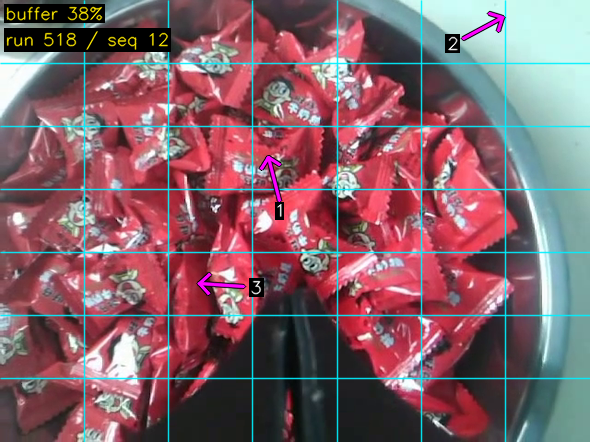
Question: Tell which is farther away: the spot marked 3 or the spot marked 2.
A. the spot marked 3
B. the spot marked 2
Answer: B. the spot marked 2

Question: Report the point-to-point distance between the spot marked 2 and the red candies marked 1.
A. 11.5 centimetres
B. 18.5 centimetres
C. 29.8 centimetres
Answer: A. 11.5 centimetres

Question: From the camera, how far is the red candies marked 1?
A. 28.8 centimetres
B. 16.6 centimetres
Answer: B. 16.6 centimetres

